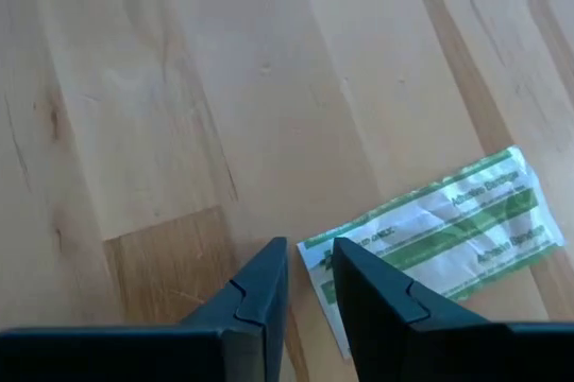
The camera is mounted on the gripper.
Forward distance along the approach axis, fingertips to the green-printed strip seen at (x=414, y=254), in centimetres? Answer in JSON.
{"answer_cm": 0.6}

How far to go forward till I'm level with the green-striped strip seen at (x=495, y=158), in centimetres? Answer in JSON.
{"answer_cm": 2.6}

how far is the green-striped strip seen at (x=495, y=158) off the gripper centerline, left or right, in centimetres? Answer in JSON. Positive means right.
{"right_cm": 6.7}

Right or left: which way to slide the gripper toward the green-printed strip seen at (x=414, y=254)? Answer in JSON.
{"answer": "right"}

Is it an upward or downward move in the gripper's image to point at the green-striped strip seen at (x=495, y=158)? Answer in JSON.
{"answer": "up"}

